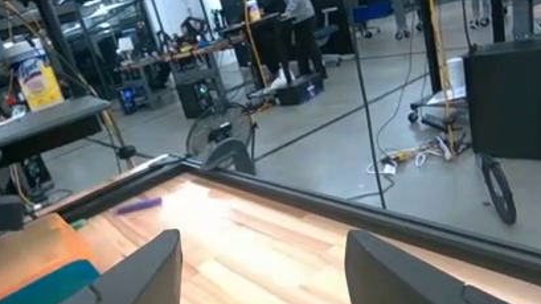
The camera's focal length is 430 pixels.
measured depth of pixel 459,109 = 2.8 m
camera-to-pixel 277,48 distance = 4.6 m
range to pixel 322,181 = 2.6 m
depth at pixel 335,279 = 0.4 m
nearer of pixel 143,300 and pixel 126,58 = pixel 143,300
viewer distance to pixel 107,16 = 5.0 m
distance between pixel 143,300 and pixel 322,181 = 2.6 m
